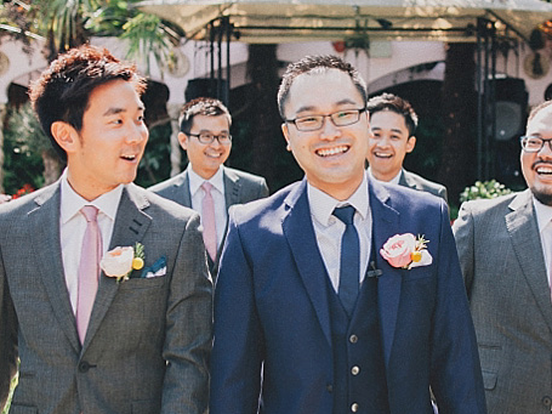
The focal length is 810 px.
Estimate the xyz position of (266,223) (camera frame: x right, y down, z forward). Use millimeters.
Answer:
(-24, 46, 2203)

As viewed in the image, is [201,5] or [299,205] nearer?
[299,205]

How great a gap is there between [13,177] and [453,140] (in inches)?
284

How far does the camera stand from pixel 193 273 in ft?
8.02

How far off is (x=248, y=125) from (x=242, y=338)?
11773 millimetres

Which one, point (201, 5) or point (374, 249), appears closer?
point (374, 249)

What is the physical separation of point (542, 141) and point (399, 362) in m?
1.11

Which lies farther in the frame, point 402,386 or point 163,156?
point 163,156

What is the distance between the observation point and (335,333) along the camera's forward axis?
6.89 feet

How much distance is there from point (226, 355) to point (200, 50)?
37.1 ft

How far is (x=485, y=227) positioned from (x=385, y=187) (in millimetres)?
719

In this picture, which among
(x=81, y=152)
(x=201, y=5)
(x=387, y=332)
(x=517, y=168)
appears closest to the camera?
(x=387, y=332)

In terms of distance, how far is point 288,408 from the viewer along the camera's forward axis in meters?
2.07

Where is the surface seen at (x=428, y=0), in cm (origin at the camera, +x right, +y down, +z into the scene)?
(170, -230, 885)

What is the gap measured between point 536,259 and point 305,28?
8.32 meters

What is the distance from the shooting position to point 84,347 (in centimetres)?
233

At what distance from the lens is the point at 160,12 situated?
9476mm

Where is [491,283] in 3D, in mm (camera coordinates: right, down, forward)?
(759, 270, 2774)

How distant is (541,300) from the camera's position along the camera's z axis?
2.66 meters

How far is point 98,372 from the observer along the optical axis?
235 cm

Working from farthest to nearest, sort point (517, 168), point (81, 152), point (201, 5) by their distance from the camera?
point (517, 168) > point (201, 5) > point (81, 152)

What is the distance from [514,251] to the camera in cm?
273

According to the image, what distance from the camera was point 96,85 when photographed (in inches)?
95.3
